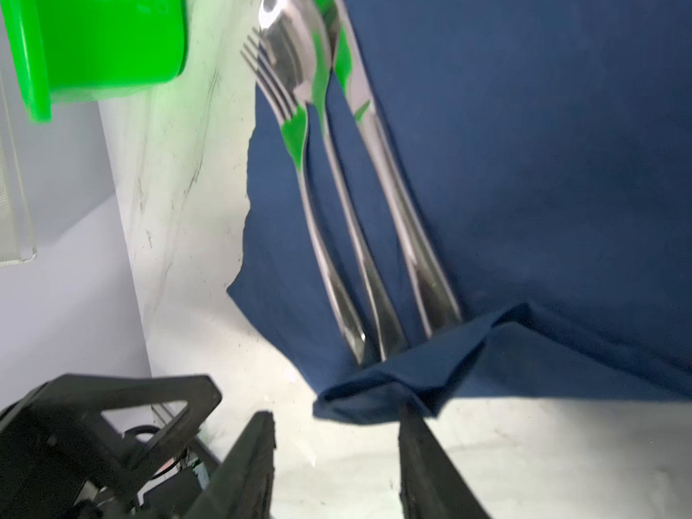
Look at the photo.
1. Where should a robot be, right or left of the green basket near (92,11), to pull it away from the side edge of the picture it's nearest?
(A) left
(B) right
(B) right
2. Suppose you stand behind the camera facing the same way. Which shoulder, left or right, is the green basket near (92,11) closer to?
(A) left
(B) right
(A) left
